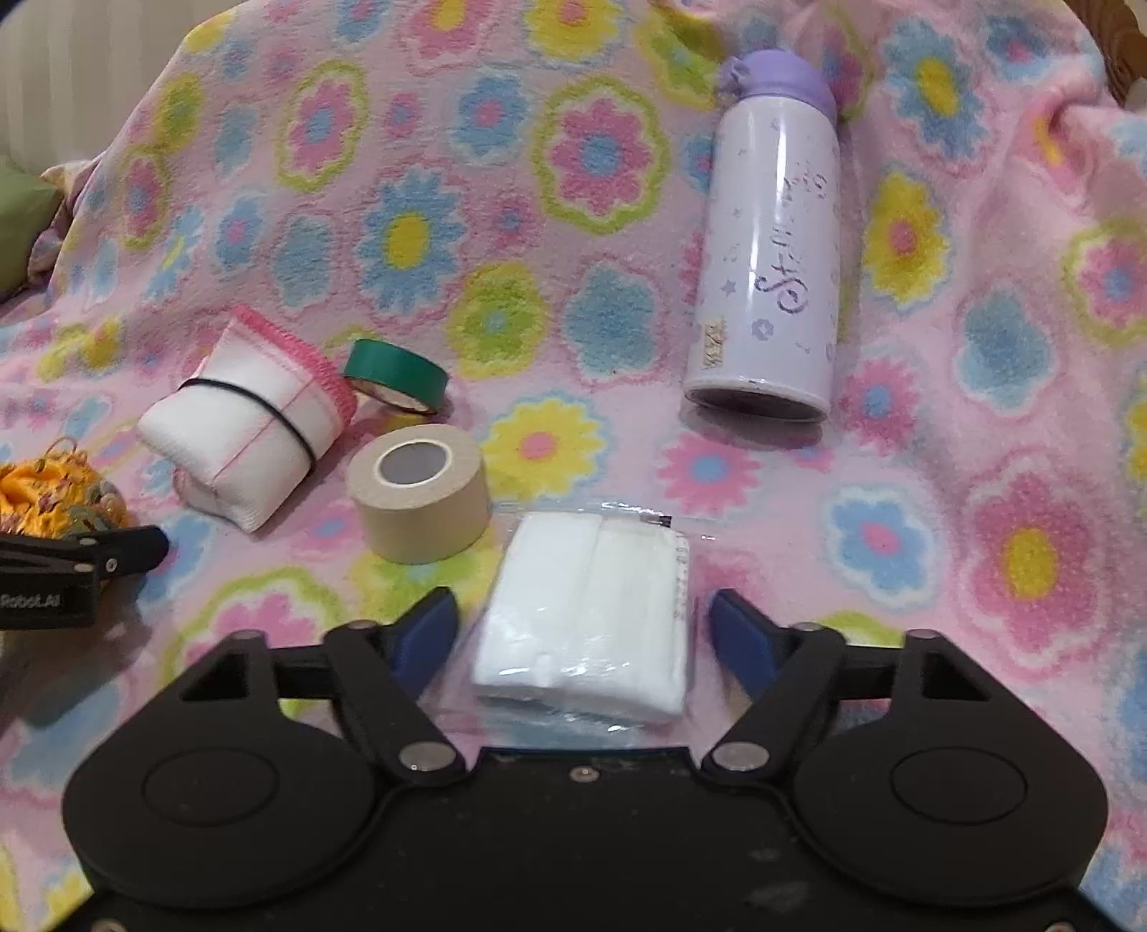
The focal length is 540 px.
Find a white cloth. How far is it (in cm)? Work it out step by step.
Pixel: (583, 629)
Endpoints: (491, 597), (686, 628)
Size in pixels = sqrt((686 - 491)**2 + (628 - 597)**2) = 197 px
Real size ~ 4.4 cm
Distance = focal length * real size / size in pixels = 540 * 4.4 / 197 = 12.1 cm
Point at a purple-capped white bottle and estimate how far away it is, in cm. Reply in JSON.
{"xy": [766, 312], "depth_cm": 18.7}
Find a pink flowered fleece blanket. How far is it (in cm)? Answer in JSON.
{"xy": [475, 183], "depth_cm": 23.2}
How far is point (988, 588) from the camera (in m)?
0.137
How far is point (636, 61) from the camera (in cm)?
21.0
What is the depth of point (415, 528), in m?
0.159
